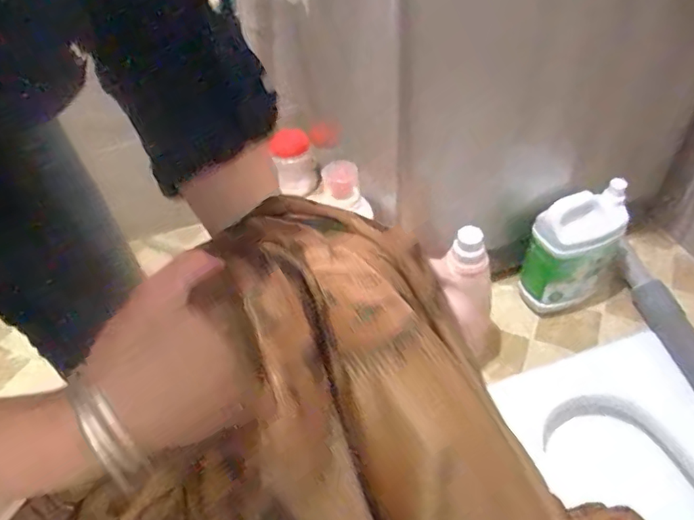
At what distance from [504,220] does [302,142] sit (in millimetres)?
413

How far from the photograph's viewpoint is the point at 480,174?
1020mm

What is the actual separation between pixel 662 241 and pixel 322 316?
1013 millimetres

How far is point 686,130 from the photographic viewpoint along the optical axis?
95.3cm

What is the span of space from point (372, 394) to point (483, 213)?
84.4cm

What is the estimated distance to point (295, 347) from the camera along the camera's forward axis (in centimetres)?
22.6

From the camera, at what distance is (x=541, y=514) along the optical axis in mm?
272

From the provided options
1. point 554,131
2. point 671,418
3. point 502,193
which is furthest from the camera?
point 502,193

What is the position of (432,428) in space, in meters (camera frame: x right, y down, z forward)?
(0.040, 0.080, 0.251)

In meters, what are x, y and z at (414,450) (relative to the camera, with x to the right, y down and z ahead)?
(0.032, 0.091, 0.253)

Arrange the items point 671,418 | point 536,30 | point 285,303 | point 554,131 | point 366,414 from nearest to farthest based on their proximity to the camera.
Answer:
point 285,303 < point 366,414 < point 536,30 < point 671,418 < point 554,131

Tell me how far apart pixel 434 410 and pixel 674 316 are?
814 millimetres

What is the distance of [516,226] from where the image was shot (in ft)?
3.298

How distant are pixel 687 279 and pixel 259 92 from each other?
94.2 cm

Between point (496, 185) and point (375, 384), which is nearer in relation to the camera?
point (375, 384)

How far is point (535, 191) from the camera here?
95.9 cm

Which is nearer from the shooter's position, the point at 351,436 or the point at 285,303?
the point at 285,303

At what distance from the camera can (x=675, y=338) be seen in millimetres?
873

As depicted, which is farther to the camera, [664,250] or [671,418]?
[664,250]

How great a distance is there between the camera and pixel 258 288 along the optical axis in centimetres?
23.1

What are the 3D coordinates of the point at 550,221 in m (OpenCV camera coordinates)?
(0.316, -0.060, 0.827)

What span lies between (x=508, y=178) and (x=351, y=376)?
0.823 metres

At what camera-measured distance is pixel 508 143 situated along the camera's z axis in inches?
37.78
